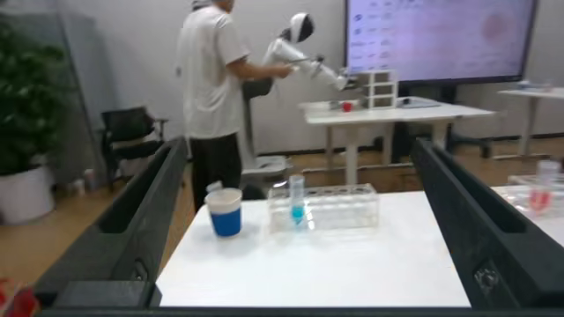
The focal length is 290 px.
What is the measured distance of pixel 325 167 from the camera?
318.0 cm

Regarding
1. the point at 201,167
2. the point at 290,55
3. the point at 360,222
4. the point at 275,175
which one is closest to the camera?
the point at 360,222

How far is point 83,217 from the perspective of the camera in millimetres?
2351

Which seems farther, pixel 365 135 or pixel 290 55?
pixel 365 135

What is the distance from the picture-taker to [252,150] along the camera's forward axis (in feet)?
7.654

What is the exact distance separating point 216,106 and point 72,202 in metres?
2.082

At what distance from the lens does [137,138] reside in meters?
2.907

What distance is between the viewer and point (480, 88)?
3.464 meters

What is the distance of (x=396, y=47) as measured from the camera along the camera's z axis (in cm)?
299.9

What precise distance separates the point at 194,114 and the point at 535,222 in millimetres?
1472

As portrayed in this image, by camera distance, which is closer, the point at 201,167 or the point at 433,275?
the point at 433,275

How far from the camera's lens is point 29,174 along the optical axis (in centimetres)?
230.8

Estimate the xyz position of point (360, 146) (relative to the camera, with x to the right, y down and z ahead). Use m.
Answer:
(1.097, -0.143, 3.736)

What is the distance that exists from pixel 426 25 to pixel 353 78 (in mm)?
1248

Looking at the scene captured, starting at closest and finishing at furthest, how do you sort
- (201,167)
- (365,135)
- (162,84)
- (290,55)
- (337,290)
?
(337,290), (201,167), (290,55), (162,84), (365,135)

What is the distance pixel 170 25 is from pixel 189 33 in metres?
2.065

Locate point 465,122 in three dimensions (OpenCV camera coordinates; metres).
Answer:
(2.398, -0.441, 3.591)

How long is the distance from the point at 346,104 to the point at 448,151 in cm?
195.7

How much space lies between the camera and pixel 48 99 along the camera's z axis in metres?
2.357

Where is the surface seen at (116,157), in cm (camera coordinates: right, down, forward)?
(-142.4, -0.3, 251.1)

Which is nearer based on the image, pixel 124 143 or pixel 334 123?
pixel 334 123

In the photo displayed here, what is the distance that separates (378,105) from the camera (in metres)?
2.206

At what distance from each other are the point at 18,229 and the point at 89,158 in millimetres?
913
